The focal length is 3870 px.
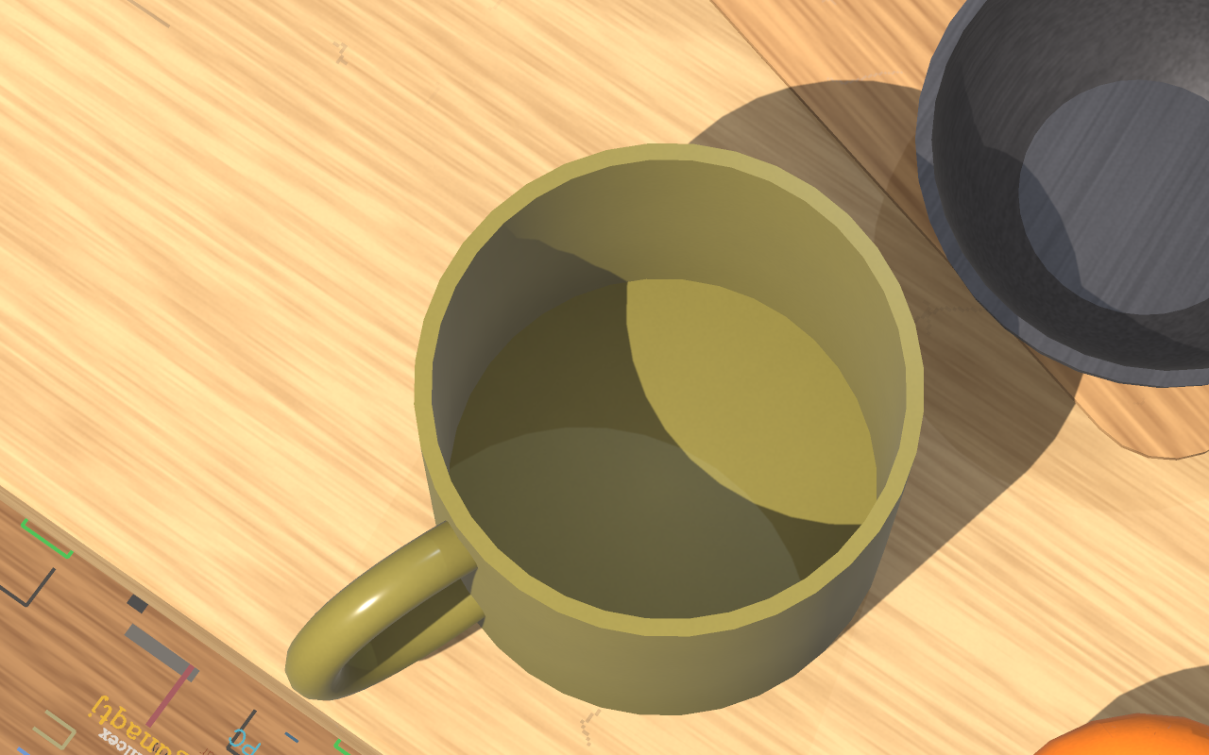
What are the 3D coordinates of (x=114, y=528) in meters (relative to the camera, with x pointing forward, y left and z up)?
(0.729, 0.092, -0.029)

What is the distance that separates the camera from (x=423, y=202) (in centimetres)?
74.6

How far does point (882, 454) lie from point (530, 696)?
8.0 centimetres

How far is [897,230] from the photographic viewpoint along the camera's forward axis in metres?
0.744

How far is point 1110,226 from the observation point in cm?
73.8

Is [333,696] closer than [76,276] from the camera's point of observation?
Yes

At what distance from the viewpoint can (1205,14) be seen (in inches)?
29.02

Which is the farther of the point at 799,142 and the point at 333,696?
the point at 799,142

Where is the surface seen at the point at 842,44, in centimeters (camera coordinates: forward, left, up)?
(75.2, -4.6, 6.5)

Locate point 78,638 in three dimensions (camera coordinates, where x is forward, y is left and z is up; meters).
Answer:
(1.649, 0.224, -0.111)

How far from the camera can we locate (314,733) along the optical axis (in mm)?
1639

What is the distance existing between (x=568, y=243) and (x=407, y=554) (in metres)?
0.074

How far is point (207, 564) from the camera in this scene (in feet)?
2.387

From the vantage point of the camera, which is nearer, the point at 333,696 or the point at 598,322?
the point at 333,696

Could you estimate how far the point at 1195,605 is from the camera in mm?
725

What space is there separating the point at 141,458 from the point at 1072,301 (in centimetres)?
17.9

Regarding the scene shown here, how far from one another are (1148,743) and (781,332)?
0.377 feet

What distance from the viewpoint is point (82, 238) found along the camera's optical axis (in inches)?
29.28

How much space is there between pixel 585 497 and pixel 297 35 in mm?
109

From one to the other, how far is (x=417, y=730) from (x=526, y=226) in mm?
105

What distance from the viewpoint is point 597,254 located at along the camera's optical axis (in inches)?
28.13
